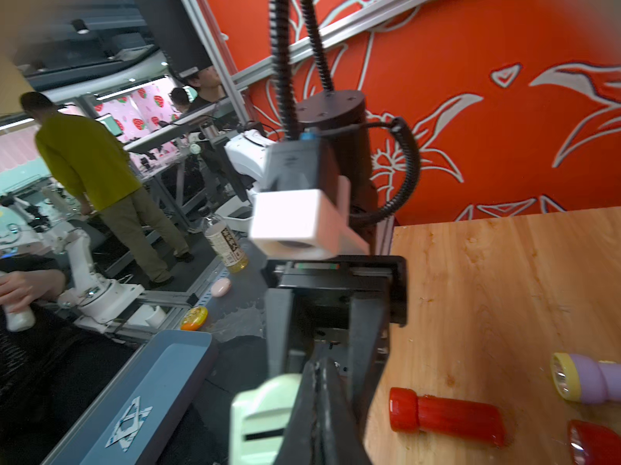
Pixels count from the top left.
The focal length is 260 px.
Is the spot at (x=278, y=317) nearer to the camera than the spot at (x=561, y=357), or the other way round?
The spot at (x=278, y=317)
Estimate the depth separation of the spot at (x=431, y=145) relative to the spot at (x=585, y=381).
About 11.6 inches
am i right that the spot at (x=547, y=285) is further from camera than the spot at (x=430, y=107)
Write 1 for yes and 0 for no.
0
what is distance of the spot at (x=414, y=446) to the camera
About 12.6 inches
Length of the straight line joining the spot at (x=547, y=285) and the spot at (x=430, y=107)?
About 14.5 inches
